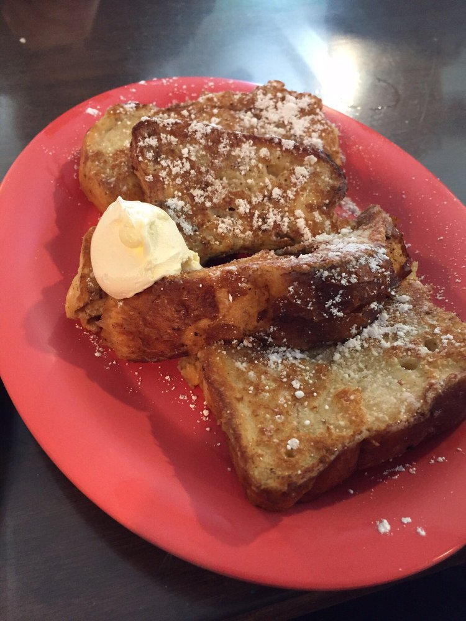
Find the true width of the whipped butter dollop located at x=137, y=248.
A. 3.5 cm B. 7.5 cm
A
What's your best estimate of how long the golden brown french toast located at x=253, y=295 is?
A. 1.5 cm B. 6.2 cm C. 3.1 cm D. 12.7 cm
D
